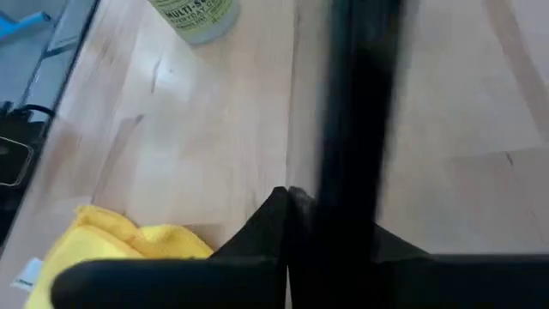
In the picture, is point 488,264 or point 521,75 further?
point 521,75

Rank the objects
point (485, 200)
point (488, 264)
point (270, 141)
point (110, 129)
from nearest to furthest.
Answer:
point (488, 264) < point (485, 200) < point (270, 141) < point (110, 129)

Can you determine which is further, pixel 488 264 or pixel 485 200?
pixel 485 200

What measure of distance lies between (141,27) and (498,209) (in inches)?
15.27

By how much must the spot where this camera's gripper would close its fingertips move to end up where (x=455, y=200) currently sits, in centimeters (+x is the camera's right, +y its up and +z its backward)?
(8.3, -0.5, -3.2)

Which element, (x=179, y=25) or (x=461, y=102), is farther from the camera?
(x=179, y=25)

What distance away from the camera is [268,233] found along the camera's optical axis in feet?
0.222

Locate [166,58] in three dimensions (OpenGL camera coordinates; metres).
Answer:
(-0.112, 0.102, -0.292)

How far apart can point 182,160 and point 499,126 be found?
0.211 metres

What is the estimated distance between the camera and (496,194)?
13.6cm

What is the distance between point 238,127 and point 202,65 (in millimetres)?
88

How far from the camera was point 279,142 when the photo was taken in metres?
0.198

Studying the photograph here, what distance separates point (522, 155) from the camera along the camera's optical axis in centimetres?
13.8

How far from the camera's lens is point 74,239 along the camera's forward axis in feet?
0.720

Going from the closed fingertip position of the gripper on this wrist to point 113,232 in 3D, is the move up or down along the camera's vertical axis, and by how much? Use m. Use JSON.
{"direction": "down", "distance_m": 0.042}

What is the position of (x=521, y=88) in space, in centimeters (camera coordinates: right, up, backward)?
(13.7, 3.7, -15.1)

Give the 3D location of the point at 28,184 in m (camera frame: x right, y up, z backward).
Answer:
(-0.249, -0.029, -0.281)

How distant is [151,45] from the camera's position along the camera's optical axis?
314mm

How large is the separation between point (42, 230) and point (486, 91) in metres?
0.359

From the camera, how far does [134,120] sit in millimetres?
269

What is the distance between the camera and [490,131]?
5.84 inches

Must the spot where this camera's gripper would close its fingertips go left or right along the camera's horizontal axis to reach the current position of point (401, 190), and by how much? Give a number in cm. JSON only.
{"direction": "right", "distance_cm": 6.1}

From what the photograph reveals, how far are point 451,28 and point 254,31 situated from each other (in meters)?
0.158

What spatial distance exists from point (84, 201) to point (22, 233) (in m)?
0.072

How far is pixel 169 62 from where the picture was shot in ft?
0.942

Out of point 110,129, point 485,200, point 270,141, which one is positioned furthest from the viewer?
point 110,129

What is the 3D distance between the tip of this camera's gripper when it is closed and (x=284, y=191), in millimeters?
12
